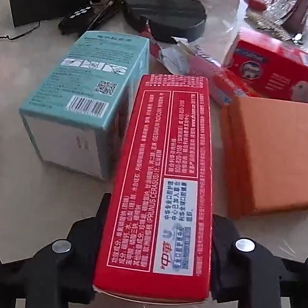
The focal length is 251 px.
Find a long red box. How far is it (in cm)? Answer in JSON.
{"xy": [164, 176], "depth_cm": 8.5}
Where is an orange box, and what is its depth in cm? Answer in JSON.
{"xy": [279, 157], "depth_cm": 12.0}
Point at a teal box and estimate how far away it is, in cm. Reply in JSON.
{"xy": [87, 95], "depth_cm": 11.2}
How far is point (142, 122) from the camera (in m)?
0.10
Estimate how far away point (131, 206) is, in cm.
7.9
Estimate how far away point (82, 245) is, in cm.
7.6
